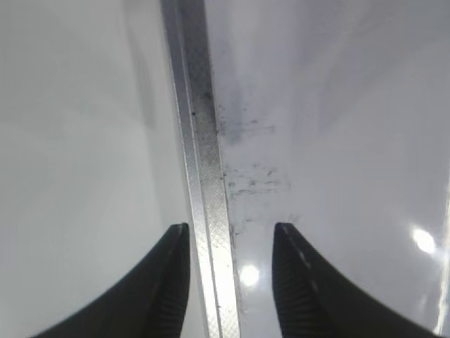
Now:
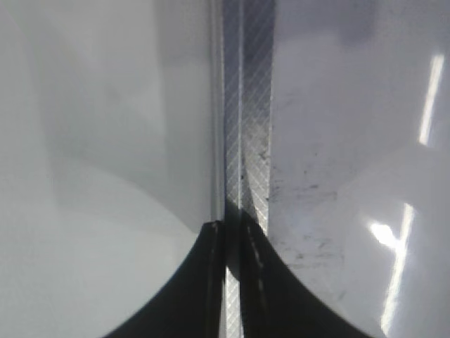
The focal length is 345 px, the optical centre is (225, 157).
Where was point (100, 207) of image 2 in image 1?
[94, 144]
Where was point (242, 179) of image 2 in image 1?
[193, 115]
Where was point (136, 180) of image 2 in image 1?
[119, 122]
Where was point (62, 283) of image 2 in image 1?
[70, 206]
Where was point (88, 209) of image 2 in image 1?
[85, 145]
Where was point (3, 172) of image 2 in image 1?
[23, 116]
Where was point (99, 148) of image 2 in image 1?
[90, 97]
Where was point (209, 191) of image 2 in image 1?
[175, 130]
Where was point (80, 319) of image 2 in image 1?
[85, 238]
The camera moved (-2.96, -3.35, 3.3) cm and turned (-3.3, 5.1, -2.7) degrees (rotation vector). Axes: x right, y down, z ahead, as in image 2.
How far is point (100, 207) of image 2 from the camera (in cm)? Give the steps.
In image 1: (94, 144)
Lens distortion: small
With the camera's turn undone = (94, 144) rotated by (3.3, -5.1, 2.7) degrees = (58, 116)
Shift in y = 116 - 207 = -91 px
Pixels from centre = 116 - 157 = -41 px
Depth = (focal length * move down - pixels from centre * move ahead) / shift = (345 * (-3.35) - (-41) * 3.3) / (-91) = (-1155.75 - (-135.3)) / (-91) = -1020.45 / (-91) = 11.2 cm
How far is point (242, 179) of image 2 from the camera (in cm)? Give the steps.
In image 1: (193, 115)
Lens distortion: small
With the camera's turn undone = (193, 115) rotated by (3.3, -5.1, 2.7) degrees = (164, 92)
Shift in y = 92 - 179 = -87 px
Pixels from centre = 92 - 157 = -65 px
Depth = (focal length * move down - pixels from centre * move ahead) / shift = (345 * (-3.35) - (-65) * 3.3) / (-87) = (-1155.75 - (-214.5)) / (-87) = -941.25 / (-87) = 10.8 cm
